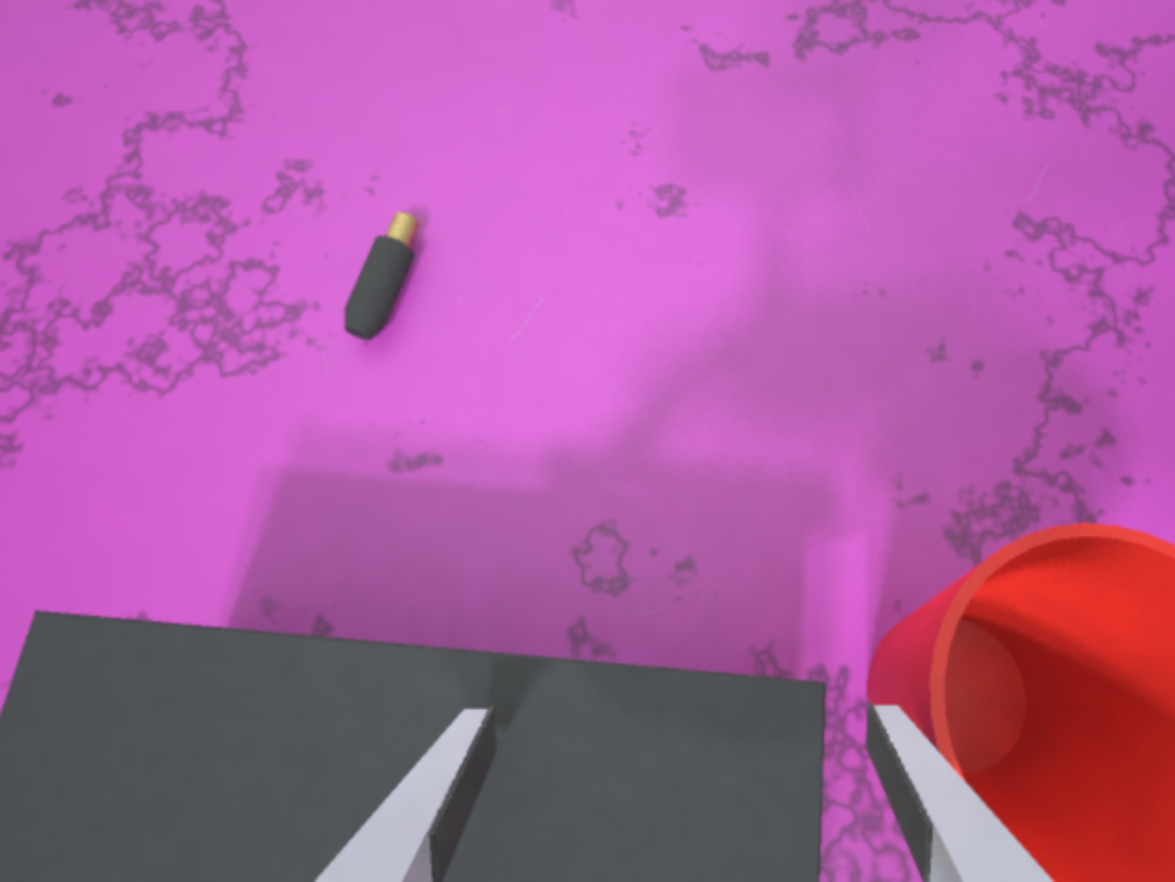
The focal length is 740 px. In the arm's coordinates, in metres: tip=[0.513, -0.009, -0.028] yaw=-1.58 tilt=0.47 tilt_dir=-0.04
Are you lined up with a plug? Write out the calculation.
Plug: at (380, 278)
Where the gripper would land: (681, 723)
Gap right in the picture ≈ -0.109 m
Gap up in the picture ≈ 0.152 m
Picture right, in the arm's axes = (cos(yaw), sin(yaw)) = (cos(-1.58), sin(-1.58)) = (-0.009, -1.000)
Picture up, in the arm's axes = (-sin(yaw), cos(yaw)) = (1.000, -0.009)
Move = gap right × picture right + gap up × picture up = -0.109 × (-0.009, -1.000) + 0.152 × (1.000, -0.009) = (0.153, 0.108) m
Target = tip + move = (0.513, -0.009) + (0.153, 0.108) = (0.666, 0.099) m
Distance to move = √(0.153² + 0.108²) = 0.187 m
Lined up (within 0.02 m)? 0.187 ≥ 0.02, so no
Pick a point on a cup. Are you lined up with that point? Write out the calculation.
Cup: at (1107, 706)
Where the gripper would land: (681, 723)
Gap right in the picture ≈ 0.121 m
Gap up in the picture ≈ 0.001 m
Picture right, in the arm's axes = (cos(yaw), sin(yaw)) = (cos(-1.58), sin(-1.58)) = (-0.009, -1.000)
Picture up, in the arm's axes = (-sin(yaw), cos(yaw)) = (1.000, -0.009)
Move = gap right × picture right + gap up × picture up = 0.121 × (-0.009, -1.000) + 0.001 × (1.000, -0.009) = (0.000, -0.121) m
Target = tip + move = (0.513, -0.009) + (0.000, -0.121) = (0.513, -0.130) m
Distance to move = √(0.000² + (-0.121)²) = 0.121 m
Lined up (within 0.02 m)? 0.121 ≥ 0.02, so no
